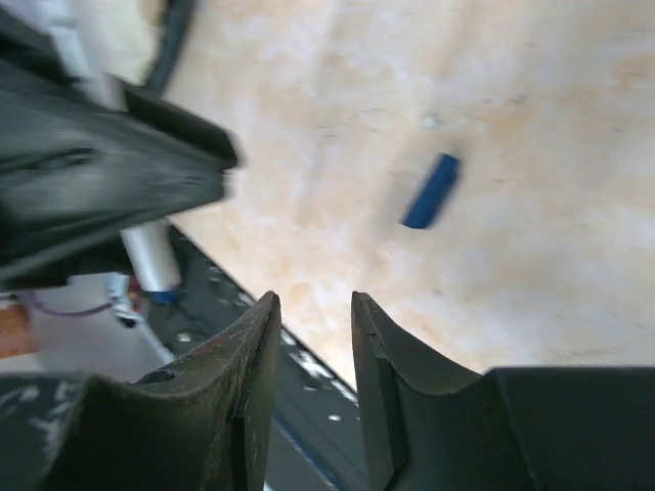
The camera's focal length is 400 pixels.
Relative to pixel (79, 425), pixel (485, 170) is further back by sixteen centimetres.
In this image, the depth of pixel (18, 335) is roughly sixty-five centimetres.
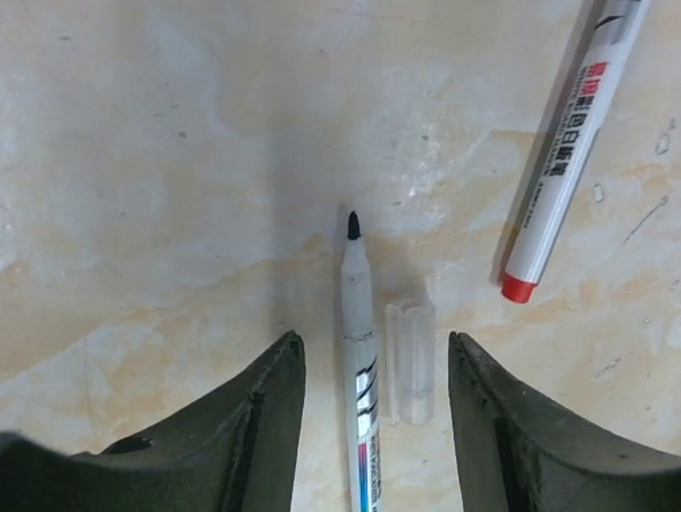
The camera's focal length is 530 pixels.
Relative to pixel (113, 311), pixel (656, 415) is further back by six centimetres.
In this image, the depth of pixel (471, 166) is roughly fourteen centimetres.
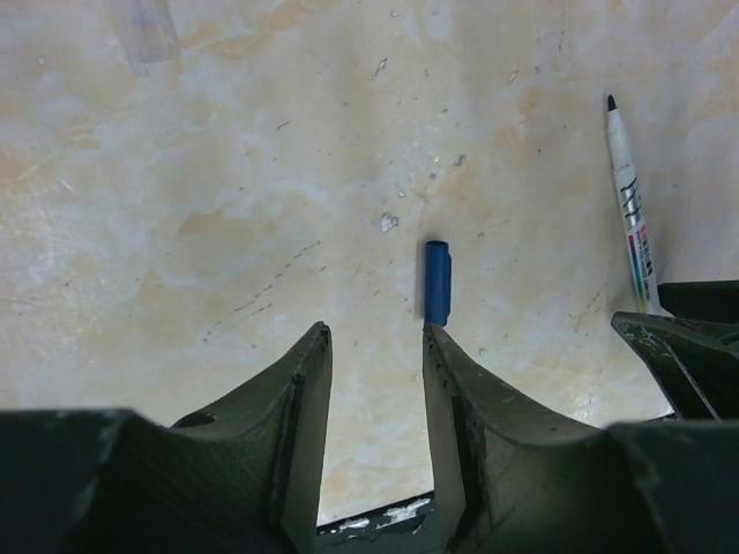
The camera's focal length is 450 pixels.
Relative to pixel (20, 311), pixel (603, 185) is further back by five centimetres.
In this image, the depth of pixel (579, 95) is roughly twenty-one centimetres.
